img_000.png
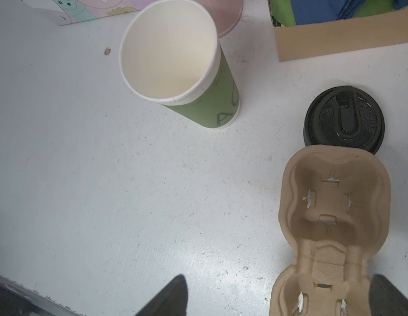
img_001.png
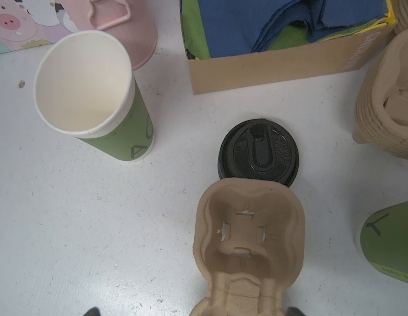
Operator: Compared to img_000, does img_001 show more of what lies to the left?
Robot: no
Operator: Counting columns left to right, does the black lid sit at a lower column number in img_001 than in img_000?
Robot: yes
